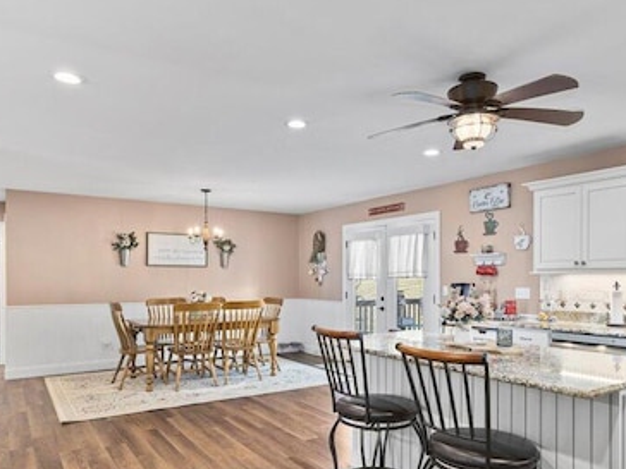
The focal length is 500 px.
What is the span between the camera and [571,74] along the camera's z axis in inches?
115

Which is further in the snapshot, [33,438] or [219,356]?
[219,356]

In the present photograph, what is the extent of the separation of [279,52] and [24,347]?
5.58m

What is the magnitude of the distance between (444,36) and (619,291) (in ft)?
9.59

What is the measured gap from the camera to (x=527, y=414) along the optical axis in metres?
2.19

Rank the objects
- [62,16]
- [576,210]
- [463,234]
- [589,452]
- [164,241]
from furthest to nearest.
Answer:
[164,241], [463,234], [576,210], [62,16], [589,452]

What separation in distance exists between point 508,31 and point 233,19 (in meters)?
1.28

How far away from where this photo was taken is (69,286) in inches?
270

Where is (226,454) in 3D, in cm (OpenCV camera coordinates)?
(-63, 161, 356)

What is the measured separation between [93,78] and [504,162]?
367 centimetres

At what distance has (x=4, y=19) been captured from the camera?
240 centimetres

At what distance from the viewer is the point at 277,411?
465 centimetres

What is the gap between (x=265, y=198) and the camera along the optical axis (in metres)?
7.25

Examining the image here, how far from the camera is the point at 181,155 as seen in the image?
482 cm

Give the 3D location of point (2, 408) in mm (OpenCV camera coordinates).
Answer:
(-3033, 1718, 4908)

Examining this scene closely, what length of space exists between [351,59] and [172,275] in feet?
18.6

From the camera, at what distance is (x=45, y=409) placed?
4.82 m

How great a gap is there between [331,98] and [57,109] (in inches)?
73.1

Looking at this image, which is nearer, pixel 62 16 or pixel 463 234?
pixel 62 16

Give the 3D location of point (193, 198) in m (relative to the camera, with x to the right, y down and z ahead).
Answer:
(-1.68, -0.48, 7.34)

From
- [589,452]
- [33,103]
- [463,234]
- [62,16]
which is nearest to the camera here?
[589,452]

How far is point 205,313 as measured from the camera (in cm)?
581
